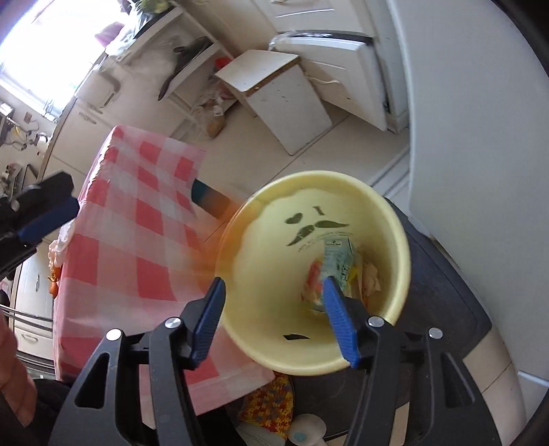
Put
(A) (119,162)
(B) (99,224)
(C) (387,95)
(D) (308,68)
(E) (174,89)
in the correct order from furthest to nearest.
(E) (174,89) → (D) (308,68) → (C) (387,95) → (A) (119,162) → (B) (99,224)

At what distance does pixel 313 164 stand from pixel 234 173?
0.293 meters

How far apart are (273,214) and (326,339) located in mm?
200

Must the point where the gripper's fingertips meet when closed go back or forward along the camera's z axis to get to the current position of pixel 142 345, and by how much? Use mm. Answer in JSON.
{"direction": "back", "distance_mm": 66}

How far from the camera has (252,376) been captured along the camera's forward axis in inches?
8.00

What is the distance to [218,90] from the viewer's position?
82.9 centimetres

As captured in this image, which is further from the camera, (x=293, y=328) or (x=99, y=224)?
(x=293, y=328)

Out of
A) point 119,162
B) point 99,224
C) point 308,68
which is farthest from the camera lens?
point 308,68

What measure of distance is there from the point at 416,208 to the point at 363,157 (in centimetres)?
27.1

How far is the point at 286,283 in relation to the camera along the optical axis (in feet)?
1.207

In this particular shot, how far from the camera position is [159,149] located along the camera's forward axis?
0.431 meters

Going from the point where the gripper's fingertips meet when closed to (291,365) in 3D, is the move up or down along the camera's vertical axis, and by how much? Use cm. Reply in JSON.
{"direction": "down", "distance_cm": 9.1}

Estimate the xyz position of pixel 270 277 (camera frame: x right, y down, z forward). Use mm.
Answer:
(-6, 76, 334)

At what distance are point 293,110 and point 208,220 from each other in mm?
442

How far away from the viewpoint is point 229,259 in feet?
0.871

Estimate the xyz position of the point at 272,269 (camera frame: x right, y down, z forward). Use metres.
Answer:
(-0.003, 0.065, 0.341)

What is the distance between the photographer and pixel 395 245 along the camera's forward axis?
6.54 inches

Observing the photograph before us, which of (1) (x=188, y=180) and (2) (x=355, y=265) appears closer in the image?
(2) (x=355, y=265)

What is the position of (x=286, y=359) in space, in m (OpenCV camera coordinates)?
(0.013, 0.132, 0.185)

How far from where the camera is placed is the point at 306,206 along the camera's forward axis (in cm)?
29.1

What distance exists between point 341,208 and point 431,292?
25.7cm

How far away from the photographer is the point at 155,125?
95.4cm

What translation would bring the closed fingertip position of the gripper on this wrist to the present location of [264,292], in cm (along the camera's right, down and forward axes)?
(-1.7, 6.0, 18.3)

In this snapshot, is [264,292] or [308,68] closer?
[264,292]

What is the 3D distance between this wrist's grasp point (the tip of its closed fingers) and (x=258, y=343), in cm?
12.4

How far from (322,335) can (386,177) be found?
14.77 inches

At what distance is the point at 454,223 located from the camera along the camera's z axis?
7.56 inches
